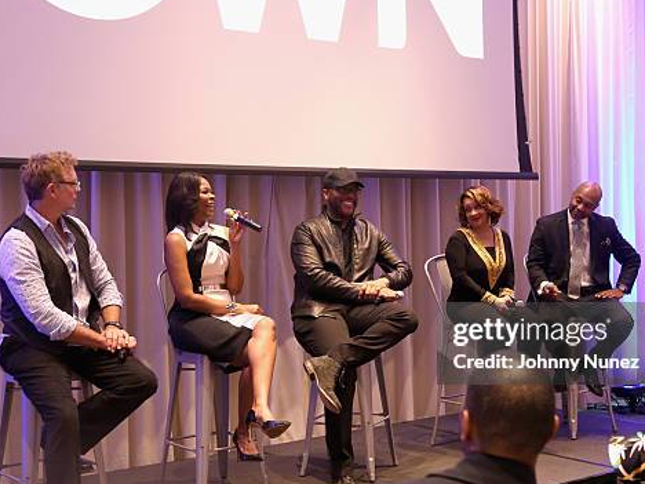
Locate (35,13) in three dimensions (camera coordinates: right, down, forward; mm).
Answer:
(-1171, -933, 3939)

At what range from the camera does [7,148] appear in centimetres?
388

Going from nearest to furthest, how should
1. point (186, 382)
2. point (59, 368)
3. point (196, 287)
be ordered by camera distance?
point (59, 368)
point (196, 287)
point (186, 382)

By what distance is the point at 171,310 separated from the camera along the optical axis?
3.78 meters

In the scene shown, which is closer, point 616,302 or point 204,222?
point 204,222

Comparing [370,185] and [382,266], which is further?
[370,185]

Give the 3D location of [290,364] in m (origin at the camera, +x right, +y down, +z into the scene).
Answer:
(-0.17, 0.63, 4.88)

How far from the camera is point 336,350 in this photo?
3.73 m

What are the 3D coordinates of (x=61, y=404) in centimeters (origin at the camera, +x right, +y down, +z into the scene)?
(-83, 52, 306)

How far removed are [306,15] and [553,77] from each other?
6.27ft

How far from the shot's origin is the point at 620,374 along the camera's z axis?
5.78 meters

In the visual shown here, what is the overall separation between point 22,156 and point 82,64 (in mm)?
471

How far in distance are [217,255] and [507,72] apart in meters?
2.44

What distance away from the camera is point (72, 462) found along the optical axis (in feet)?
10.00

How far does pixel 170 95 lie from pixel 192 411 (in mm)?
1461

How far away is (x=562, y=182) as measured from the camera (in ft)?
19.6

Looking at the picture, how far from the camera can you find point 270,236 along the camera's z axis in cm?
478

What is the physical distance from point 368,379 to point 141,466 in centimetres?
116

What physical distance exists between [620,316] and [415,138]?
141 cm

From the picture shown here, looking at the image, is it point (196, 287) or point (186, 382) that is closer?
point (196, 287)

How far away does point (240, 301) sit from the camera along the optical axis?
15.5ft

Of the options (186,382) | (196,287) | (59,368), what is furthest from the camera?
(186,382)

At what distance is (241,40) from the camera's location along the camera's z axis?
447cm
